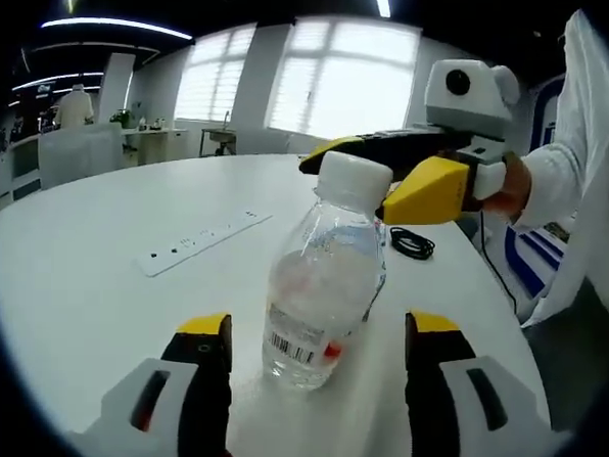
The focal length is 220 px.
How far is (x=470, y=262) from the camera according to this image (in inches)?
17.58

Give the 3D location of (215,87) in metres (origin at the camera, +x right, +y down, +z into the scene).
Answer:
(-1.556, -2.342, 2.835)

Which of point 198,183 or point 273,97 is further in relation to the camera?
point 273,97

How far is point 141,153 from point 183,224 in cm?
394.7

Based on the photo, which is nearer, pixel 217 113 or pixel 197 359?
pixel 197 359

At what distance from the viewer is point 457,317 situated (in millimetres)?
253

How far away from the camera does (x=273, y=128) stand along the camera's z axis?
263.1 centimetres

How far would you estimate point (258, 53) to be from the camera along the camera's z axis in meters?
2.331

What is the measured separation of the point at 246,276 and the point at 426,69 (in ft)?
8.855

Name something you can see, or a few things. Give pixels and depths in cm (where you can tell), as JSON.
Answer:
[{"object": "flat white power strip", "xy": [200, 238], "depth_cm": 32.1}, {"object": "white table", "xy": [78, 284]}, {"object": "clear bottle", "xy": [322, 295]}, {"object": "white sleeve", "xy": [588, 132]}]

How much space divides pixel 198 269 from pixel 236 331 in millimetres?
110

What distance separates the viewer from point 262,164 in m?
1.007

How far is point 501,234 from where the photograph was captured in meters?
1.553

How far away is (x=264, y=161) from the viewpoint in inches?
43.80

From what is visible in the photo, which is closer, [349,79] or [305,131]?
[349,79]

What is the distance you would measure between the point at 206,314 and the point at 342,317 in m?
0.167

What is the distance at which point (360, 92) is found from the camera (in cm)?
206.5

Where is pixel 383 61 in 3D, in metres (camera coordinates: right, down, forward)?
(0.886, -1.932, 1.819)
